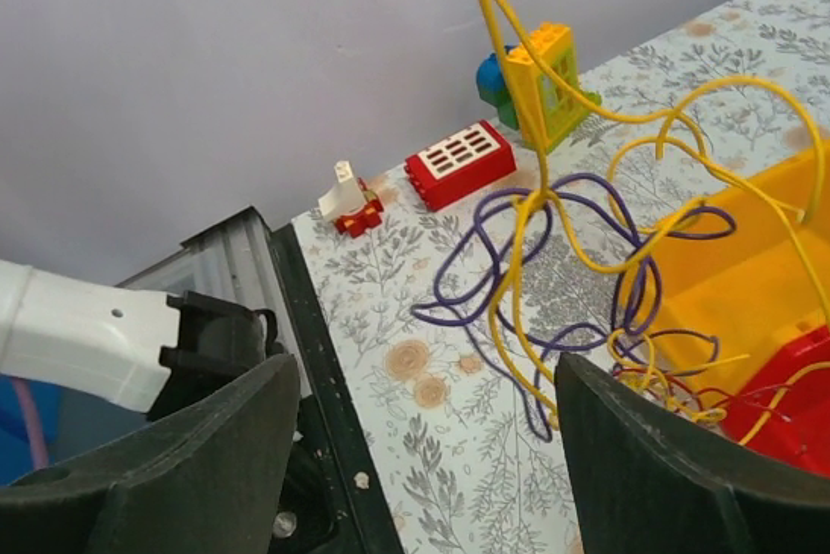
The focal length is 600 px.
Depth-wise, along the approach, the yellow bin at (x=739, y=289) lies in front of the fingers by 20.8 cm.
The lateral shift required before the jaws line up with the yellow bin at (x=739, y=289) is 23.2 cm to the right.
